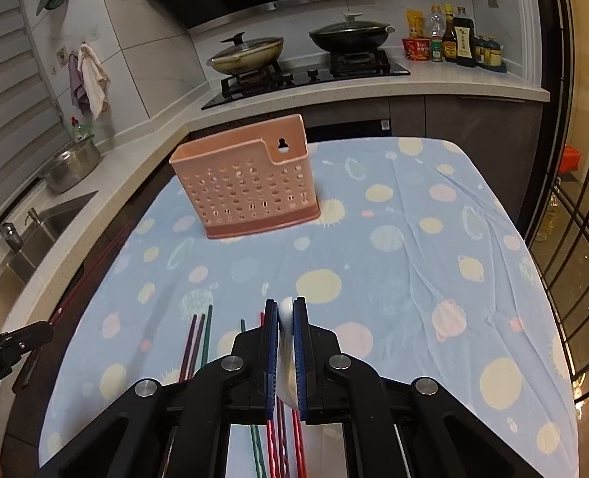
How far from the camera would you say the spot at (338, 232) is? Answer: Approximately 15.2 in.
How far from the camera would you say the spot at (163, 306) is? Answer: Approximately 13.8 in.
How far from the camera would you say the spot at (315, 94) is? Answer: Approximately 29.8 in.
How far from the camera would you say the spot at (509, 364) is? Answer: Approximately 7.8 in.
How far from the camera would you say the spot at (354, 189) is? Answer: Approximately 17.8 in.
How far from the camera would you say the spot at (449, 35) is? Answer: Approximately 31.8 in.
